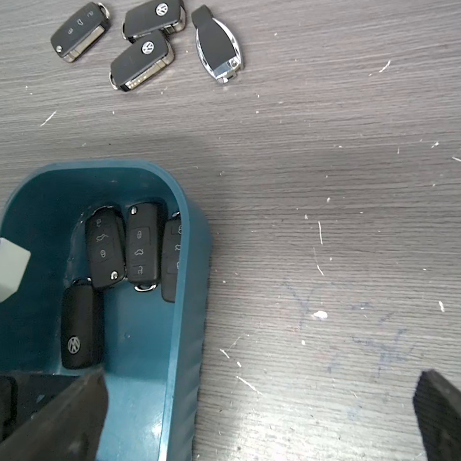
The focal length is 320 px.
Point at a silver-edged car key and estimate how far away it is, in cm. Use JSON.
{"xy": [158, 14], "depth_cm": 31.4}
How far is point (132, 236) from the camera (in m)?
0.262
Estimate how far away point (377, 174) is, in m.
0.243
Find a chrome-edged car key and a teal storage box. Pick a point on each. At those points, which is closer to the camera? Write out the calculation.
Chrome-edged car key: at (215, 42), depth ≈ 29.1 cm
Teal storage box: at (152, 329), depth ≈ 26.5 cm
Comparison: 26.5 < 29.1
Closer to the camera: teal storage box
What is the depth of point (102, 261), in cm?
26.7
